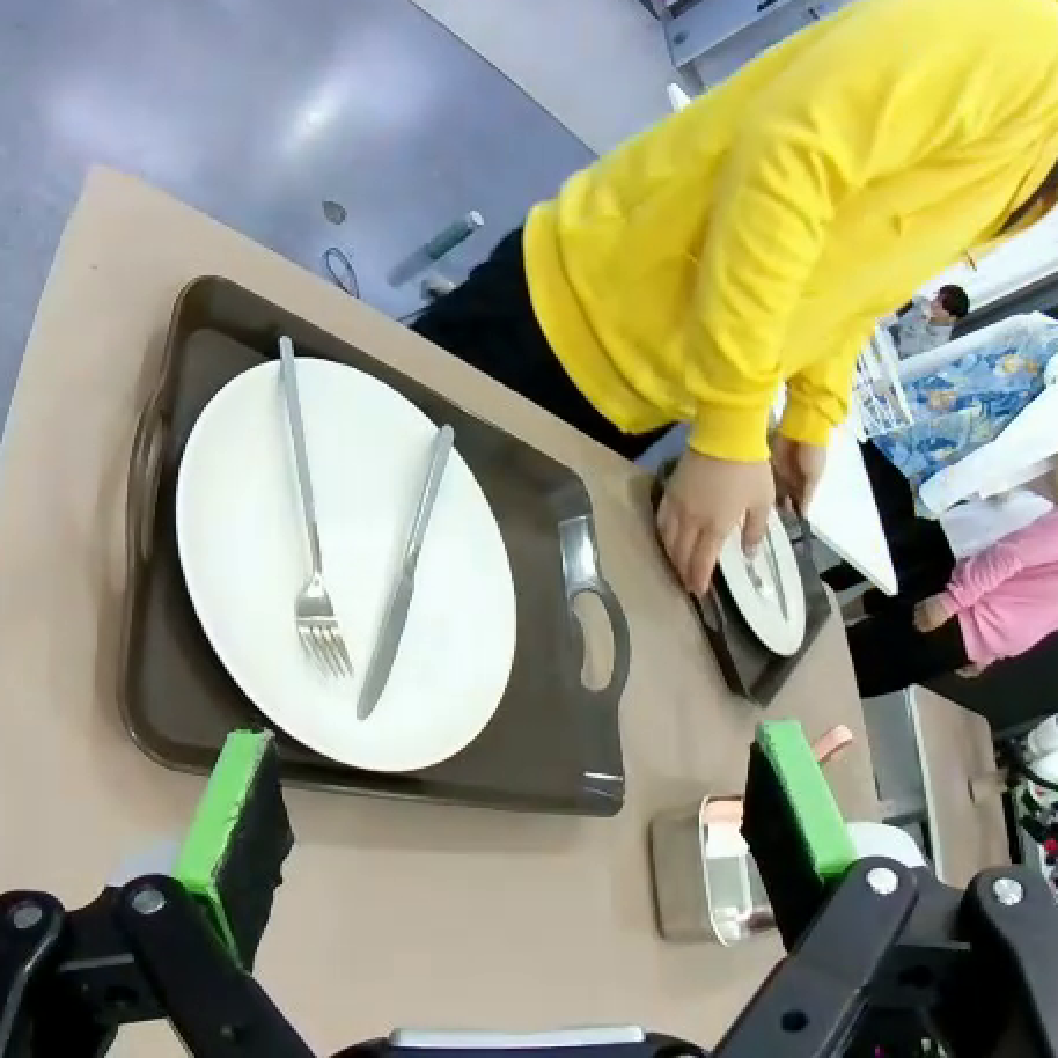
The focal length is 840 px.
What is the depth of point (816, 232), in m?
0.640
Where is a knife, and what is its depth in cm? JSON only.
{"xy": [394, 623], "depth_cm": 49.8}
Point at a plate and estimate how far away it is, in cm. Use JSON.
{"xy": [239, 515], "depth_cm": 43.6}
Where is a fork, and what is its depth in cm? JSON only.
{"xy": [316, 619], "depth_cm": 45.2}
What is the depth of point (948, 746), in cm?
203.6
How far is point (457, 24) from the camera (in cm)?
262.0
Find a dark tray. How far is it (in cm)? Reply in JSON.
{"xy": [547, 755], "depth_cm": 58.1}
